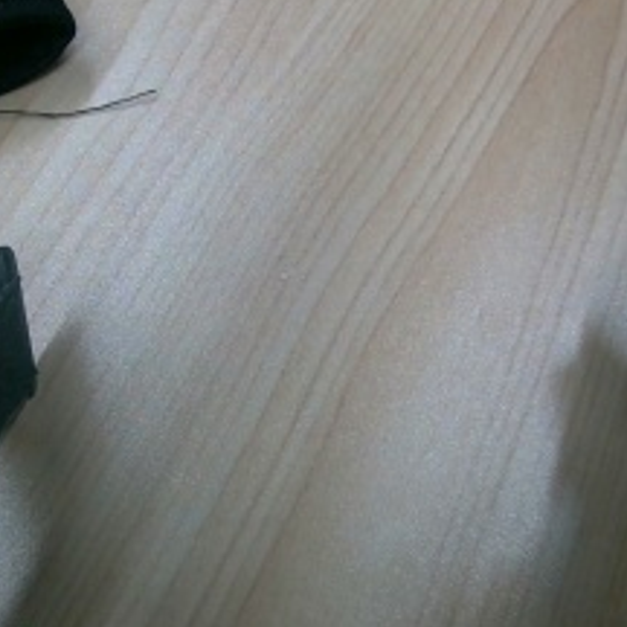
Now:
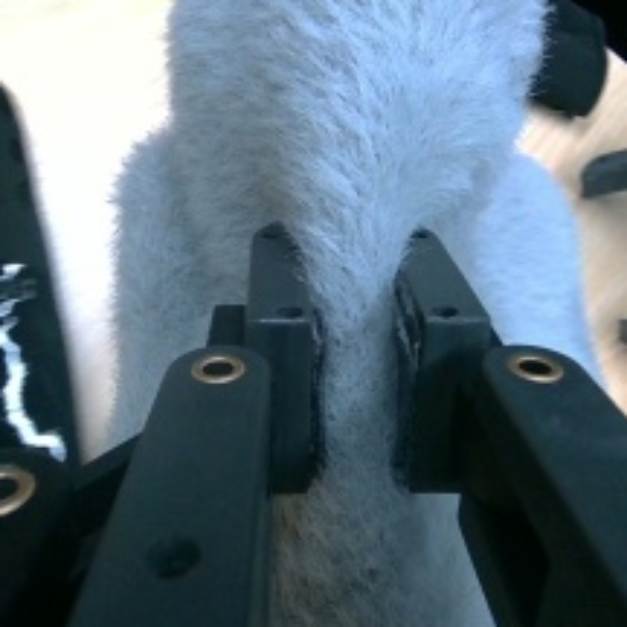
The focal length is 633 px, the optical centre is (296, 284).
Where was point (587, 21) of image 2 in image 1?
out of view
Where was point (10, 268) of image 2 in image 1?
out of view
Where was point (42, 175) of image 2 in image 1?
out of view
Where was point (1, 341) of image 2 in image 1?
out of view
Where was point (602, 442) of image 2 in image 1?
on the gripper
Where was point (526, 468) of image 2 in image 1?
on the gripper
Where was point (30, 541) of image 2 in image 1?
on the gripper
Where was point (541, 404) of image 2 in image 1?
on the gripper
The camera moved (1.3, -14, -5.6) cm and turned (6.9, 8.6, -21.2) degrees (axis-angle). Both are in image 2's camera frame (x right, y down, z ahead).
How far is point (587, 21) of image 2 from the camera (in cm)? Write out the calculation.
Match in image 1: out of view, so can't triangulate
Estimated depth ≈ 33.0 cm
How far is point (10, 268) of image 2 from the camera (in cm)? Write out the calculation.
Match in image 1: out of view, so can't triangulate
Estimated depth ≈ 19.7 cm
